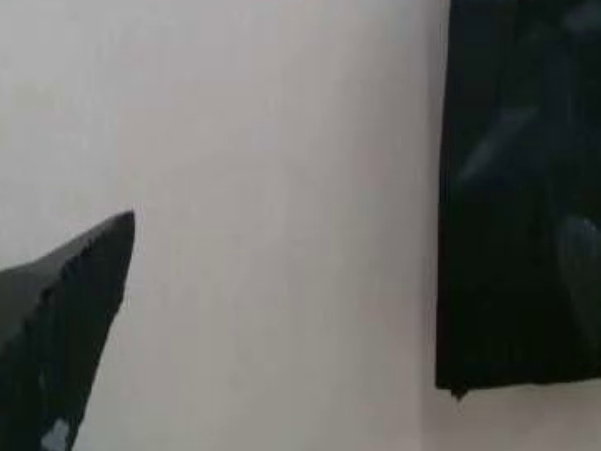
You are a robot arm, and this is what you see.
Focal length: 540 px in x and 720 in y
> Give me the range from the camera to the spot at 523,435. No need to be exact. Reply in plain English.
Along the camera's viewing axis, the spot at 523,435 is 57 cm out.
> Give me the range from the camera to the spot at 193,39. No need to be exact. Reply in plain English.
The photo places the spot at 193,39 at a depth of 45 cm.
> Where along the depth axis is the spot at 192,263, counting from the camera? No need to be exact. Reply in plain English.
The depth at the spot at 192,263 is 50 cm.
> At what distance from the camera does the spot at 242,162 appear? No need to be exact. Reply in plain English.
The estimated depth of the spot at 242,162 from the camera is 48 cm.
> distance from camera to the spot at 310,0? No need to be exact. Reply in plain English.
The spot at 310,0 appears at a camera distance of 45 cm.
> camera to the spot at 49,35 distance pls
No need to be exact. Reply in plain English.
From where the picture was taken, the spot at 49,35 is about 44 cm away.
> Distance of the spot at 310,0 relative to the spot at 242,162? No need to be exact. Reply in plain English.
The distance from the spot at 242,162 to the spot at 310,0 is 12 cm.
